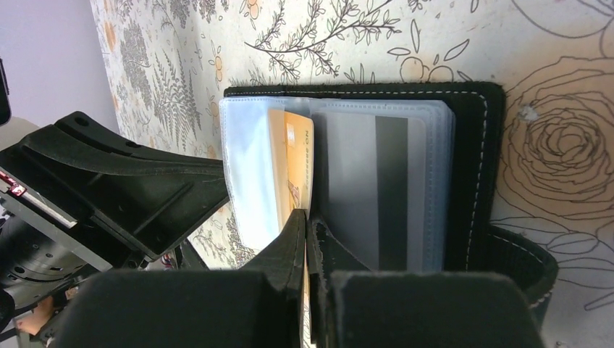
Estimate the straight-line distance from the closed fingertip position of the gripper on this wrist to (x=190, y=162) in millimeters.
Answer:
92

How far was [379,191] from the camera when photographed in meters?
0.11

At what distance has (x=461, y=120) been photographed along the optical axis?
0.09 m

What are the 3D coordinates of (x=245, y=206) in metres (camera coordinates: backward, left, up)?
(-0.189, 0.039, -0.017)

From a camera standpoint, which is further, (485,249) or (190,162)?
(190,162)

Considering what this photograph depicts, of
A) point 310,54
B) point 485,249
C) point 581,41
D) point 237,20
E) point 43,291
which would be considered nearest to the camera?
point 581,41

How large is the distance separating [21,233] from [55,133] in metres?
0.07

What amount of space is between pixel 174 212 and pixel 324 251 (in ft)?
0.48

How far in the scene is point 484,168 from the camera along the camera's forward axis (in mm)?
88

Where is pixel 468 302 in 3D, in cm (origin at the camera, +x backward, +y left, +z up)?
(-3.1, -1.6, -1.3)

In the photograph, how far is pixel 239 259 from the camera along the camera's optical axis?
0.893 ft

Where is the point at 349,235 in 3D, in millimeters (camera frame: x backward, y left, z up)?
(-133, -17, -25)

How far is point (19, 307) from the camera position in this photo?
0.23 metres

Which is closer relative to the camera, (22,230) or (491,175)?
(491,175)

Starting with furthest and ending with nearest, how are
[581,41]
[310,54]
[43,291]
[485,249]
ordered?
[43,291] > [310,54] > [485,249] > [581,41]

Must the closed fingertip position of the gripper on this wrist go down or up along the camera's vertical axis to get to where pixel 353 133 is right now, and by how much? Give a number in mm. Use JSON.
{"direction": "up", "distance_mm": 35}

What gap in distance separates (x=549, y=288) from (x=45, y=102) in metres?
0.79

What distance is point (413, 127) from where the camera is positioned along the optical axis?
0.10 m

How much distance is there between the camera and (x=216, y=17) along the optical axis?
0.645ft

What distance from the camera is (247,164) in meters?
0.18

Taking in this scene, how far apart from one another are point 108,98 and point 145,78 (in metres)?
0.36

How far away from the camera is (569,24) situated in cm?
6.9

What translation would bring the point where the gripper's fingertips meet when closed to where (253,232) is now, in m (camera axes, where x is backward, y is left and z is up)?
(-0.043, 0.034, -0.015)

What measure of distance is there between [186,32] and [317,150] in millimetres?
174

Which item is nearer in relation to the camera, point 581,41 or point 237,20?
point 581,41

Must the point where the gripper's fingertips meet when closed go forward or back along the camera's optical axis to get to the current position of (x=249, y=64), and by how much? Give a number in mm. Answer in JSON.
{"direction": "forward", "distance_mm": 30}

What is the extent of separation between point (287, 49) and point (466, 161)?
9.9 cm
